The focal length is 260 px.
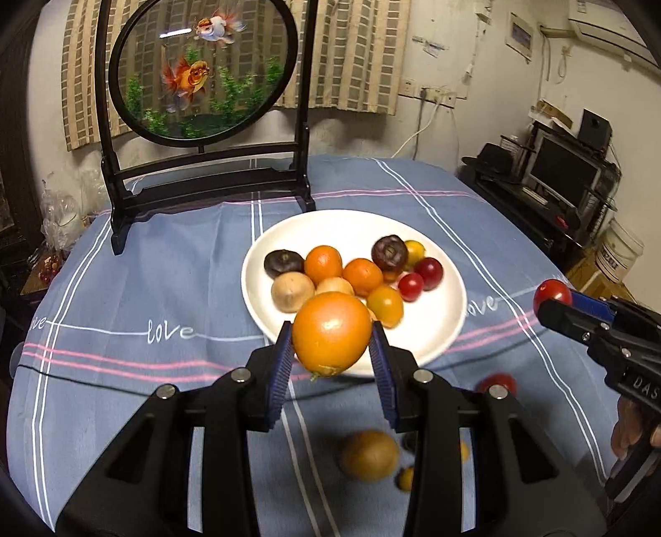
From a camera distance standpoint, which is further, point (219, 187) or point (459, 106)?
point (459, 106)

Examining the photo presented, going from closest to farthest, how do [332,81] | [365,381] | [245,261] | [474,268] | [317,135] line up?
1. [365,381]
2. [245,261]
3. [474,268]
4. [332,81]
5. [317,135]

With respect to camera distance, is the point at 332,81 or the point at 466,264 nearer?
the point at 466,264

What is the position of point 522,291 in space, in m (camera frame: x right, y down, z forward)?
(0.291, 0.037, 0.308)

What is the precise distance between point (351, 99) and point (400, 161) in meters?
0.37

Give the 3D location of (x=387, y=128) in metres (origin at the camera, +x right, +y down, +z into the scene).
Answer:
(0.258, -0.636, 1.022)

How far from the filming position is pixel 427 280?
0.29 metres

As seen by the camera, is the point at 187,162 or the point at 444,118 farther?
the point at 444,118

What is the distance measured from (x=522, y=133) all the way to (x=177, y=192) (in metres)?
1.83

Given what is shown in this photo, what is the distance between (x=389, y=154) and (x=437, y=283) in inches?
39.45

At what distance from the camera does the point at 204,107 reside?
0.30m

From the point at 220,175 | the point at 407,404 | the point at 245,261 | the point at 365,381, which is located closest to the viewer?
the point at 407,404

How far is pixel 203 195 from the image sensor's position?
0.39 m

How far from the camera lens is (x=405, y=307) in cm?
28.2

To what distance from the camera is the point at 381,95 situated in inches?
32.10

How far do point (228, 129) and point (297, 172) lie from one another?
5.70 inches

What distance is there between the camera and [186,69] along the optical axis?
9.58 inches

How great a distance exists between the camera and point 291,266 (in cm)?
28.2

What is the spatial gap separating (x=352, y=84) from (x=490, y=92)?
0.88m

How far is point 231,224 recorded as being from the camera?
14.87 inches

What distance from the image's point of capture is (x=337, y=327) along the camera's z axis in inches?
3.99

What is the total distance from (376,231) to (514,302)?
23.0 centimetres

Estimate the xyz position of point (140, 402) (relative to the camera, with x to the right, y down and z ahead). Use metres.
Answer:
(-0.175, 0.125, 0.163)
